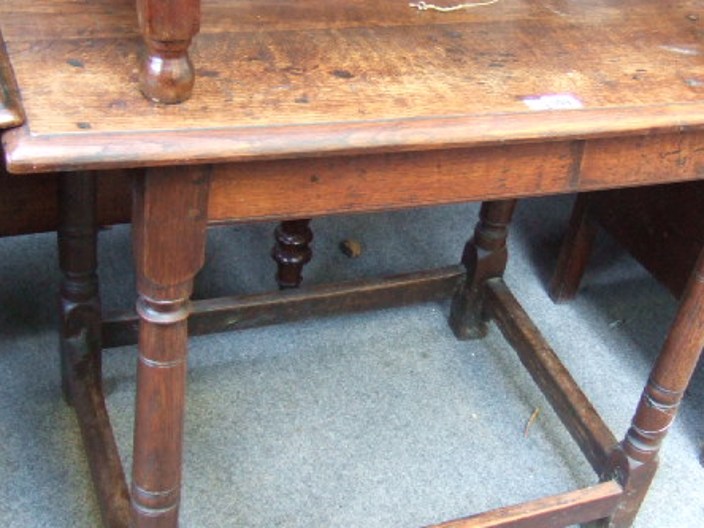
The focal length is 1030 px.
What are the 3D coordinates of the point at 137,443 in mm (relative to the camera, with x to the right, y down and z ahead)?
(-230, 192, 1117)

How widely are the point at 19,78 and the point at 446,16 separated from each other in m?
0.48

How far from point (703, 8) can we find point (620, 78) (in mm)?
271

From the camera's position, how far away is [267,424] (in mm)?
1673

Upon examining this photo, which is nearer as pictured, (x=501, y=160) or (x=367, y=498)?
(x=501, y=160)

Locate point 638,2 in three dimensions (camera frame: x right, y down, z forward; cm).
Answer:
(35, -32, 126)

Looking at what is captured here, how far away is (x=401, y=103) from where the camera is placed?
0.96 m

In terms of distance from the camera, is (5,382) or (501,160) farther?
(5,382)

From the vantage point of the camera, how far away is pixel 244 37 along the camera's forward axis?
1043 mm

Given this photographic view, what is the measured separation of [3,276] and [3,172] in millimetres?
334

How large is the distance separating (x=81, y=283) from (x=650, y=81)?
0.88 meters

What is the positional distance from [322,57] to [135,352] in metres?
0.90

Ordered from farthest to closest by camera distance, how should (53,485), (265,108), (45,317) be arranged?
(45,317) > (53,485) > (265,108)

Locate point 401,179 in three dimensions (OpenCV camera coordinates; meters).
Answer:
(0.05, -0.08, 1.01)

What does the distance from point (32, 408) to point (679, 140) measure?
1.09 metres

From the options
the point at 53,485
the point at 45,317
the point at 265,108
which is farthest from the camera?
the point at 45,317

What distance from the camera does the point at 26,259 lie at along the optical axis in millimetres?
1992

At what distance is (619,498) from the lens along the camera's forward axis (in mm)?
1470

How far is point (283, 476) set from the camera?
1.58m

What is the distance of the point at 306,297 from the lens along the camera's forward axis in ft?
5.67

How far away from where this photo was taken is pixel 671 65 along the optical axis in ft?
3.67

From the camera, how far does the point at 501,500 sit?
5.20ft

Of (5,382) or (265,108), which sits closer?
(265,108)
